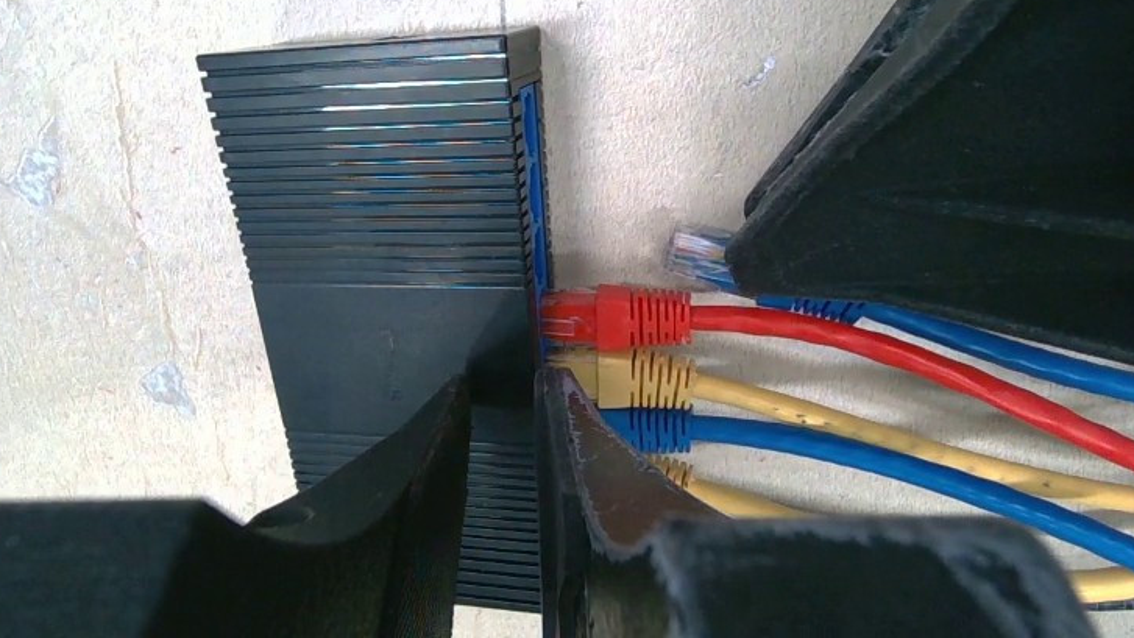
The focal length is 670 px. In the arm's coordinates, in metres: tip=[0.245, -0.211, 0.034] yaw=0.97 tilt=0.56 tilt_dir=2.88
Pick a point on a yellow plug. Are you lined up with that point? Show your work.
Yellow plug: pixel (637, 379)
Going straight down, the gripper lands at: (512, 379)
Gap right in the picture ≈ 0.027 m
Gap up in the picture ≈ -0.001 m
Picture right, in the arm's axes = (cos(yaw), sin(yaw)) = (cos(0.97), sin(0.97)) = (0.565, 0.825)
Picture up, in the arm's axes = (-sin(yaw), cos(yaw)) = (-0.825, 0.565)
Move = gap right × picture right + gap up × picture up = 0.027 × (0.565, 0.825) + (-0.001) × (-0.825, 0.565) = (0.016, 0.022) m
Target = tip + move = (0.245, -0.211) + (0.016, 0.022) = (0.261, -0.189) m
Length of the move = √(0.016² + 0.022²) = 0.027 m
Lined up (within 0.02 m)? 0.027 ≥ 0.02, so no
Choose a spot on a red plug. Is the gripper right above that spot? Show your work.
Red plug: pixel (618, 317)
Going straight down, the gripper lands at: (512, 379)
Gap right in the picture ≈ 0.022 m
Gap up in the picture ≈ 0.014 m
Picture right, in the arm's axes = (cos(yaw), sin(yaw)) = (cos(0.97), sin(0.97)) = (0.565, 0.825)
Picture up, in the arm's axes = (-sin(yaw), cos(yaw)) = (-0.825, 0.565)
Move = gap right × picture right + gap up × picture up = 0.022 × (0.565, 0.825) + 0.014 × (-0.825, 0.565) = (0.001, 0.026) m
Target = tip + move = (0.245, -0.211) + (0.001, 0.026) = (0.246, -0.185) m
Length of the move = √(0.001² + 0.026²) = 0.026 m
Lined up (within 0.02 m)? 0.026 ≥ 0.02, so no
